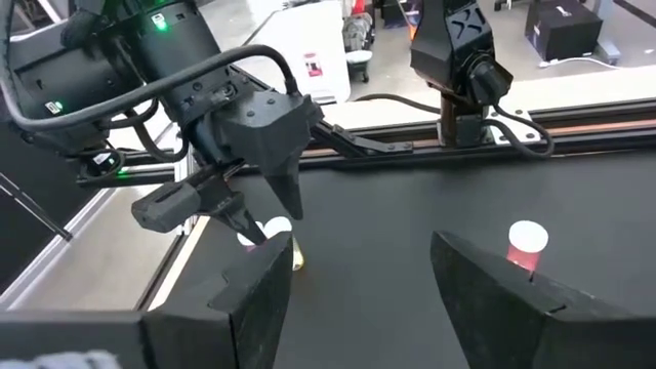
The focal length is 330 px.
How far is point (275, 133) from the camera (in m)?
0.215
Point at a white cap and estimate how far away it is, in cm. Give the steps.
Position in the image: (527, 235)
Edges: (528, 220), (528, 252)
Size in the image = 252 − 220 = 32 px
True size ≈ 2.6 cm
Distance = focal length × true size ÷ size in the image = 330 × 2.6 ÷ 32 = 26.8 cm
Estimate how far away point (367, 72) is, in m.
2.605
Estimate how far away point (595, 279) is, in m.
0.284
